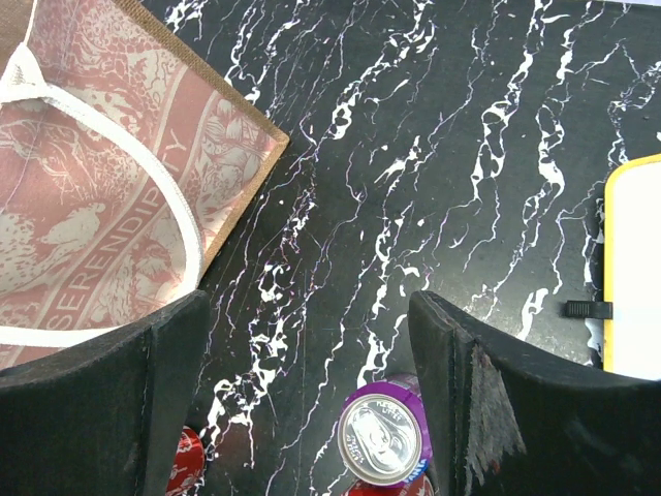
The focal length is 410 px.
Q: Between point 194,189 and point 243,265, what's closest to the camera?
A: Point 194,189
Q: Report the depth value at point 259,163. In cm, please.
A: Roughly 45.9 cm
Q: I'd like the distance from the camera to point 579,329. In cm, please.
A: Roughly 32.7 cm
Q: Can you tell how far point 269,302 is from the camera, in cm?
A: Roughly 43.0 cm
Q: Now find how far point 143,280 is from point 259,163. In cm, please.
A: Roughly 17.7 cm
